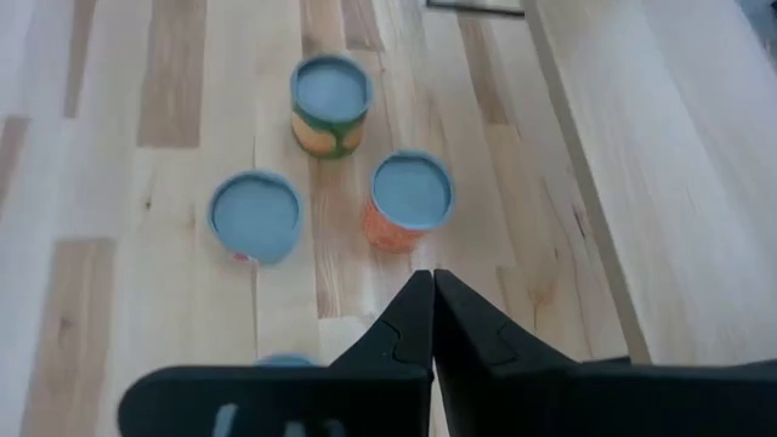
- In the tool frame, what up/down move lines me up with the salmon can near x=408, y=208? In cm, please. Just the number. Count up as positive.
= -3.6
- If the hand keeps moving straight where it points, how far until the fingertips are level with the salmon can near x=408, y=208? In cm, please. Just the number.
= 18.0
